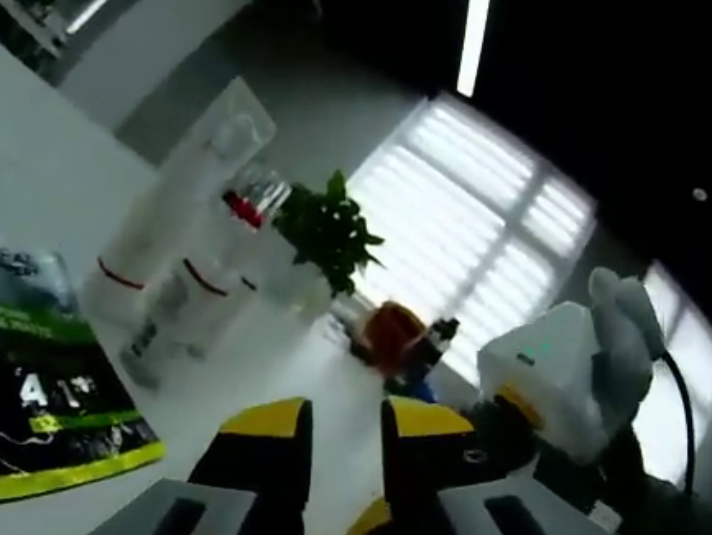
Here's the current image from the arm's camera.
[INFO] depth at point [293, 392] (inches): 15.0
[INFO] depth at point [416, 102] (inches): 101.9
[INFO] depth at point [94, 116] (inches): 74.6
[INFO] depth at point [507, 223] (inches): 94.4
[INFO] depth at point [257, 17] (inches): 114.0
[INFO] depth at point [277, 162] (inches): 100.8
